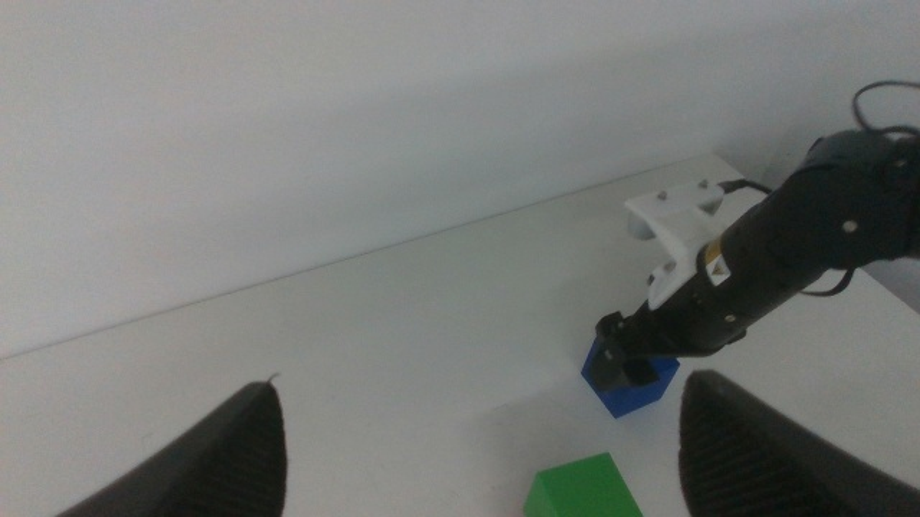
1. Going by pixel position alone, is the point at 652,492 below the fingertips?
yes
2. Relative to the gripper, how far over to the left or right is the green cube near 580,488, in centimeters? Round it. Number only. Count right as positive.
+7
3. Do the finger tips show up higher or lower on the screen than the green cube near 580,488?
higher
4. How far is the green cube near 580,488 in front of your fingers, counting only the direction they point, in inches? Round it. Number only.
9
